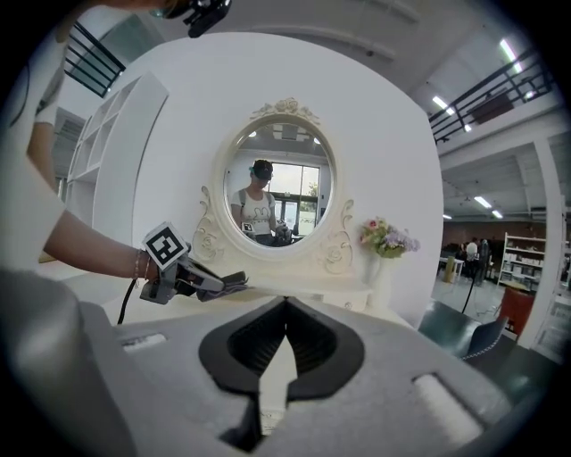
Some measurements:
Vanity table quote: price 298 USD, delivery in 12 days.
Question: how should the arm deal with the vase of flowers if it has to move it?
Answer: Grip the vase body gently and keep it upright, staying clear of the petals.

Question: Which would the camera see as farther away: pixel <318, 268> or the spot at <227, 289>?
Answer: Pixel <318, 268>.

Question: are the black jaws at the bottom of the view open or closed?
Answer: The jaws look closed, with their tips meeting at the front.

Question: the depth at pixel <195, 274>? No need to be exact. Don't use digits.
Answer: Twenty-three centimetres.

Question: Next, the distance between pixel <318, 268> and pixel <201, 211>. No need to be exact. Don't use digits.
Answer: Fifty-four centimetres.

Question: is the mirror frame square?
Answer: No, the mirror frame is oval.

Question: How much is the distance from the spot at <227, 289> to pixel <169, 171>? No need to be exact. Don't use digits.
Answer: Sixty-six centimetres.

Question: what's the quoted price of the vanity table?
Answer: 298 USD

